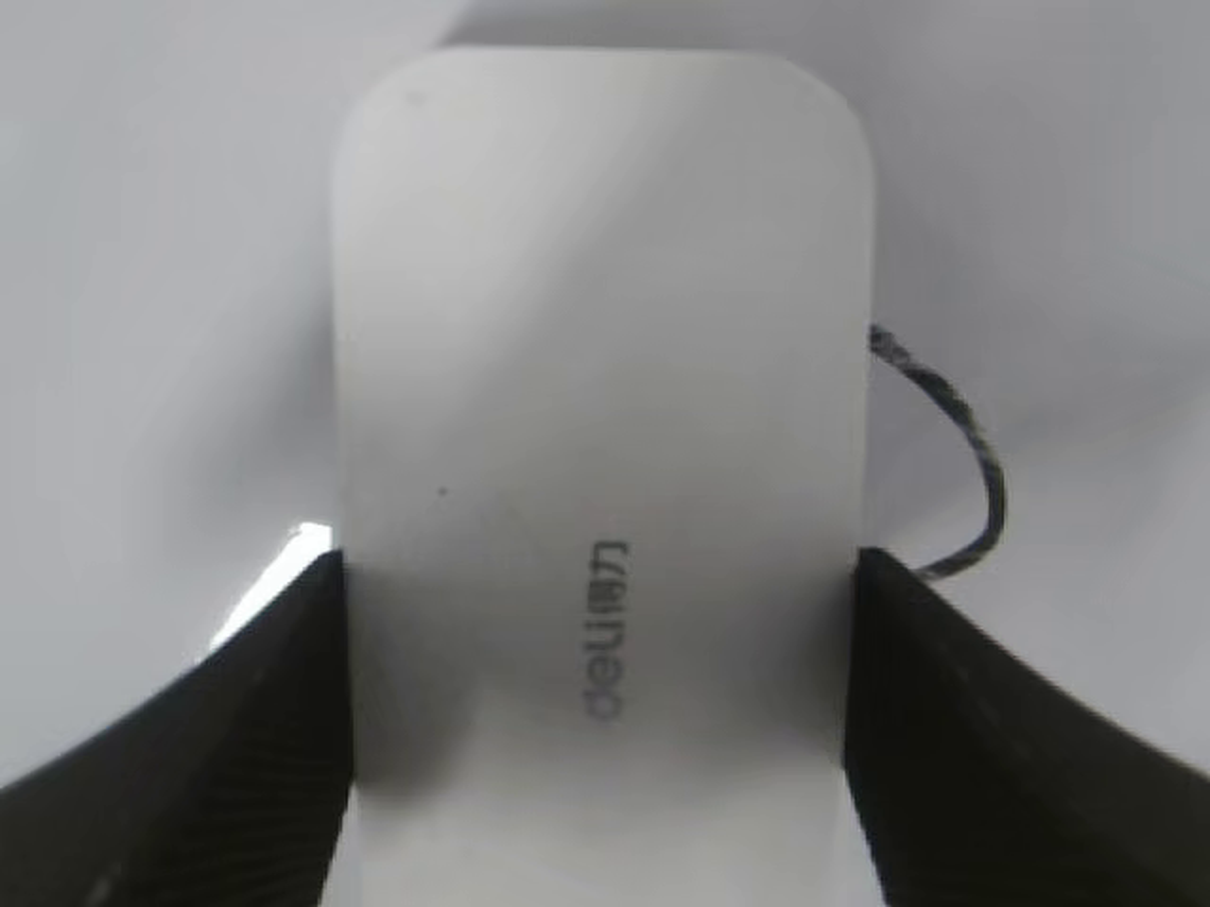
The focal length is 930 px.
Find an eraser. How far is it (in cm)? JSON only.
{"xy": [596, 435], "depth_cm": 10.3}
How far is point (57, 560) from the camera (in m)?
0.154
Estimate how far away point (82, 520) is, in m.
0.153
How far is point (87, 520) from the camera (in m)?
0.153
